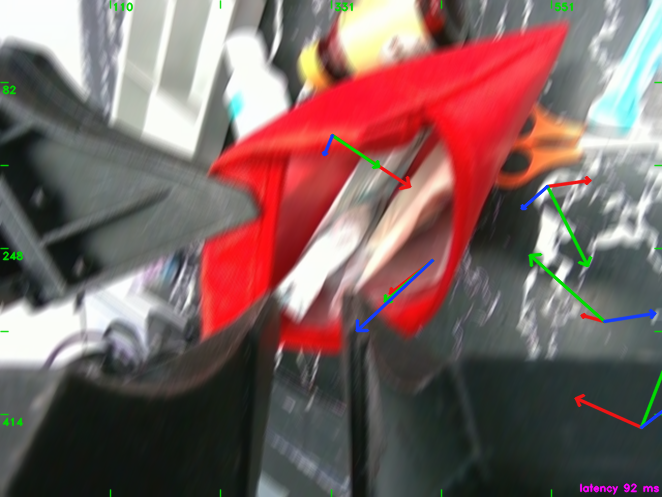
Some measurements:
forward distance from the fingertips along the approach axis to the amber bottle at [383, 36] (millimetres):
145
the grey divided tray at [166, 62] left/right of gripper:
left
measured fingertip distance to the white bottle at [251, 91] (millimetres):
196
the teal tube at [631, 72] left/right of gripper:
right
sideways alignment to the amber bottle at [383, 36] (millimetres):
38 right
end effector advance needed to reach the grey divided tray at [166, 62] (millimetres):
277
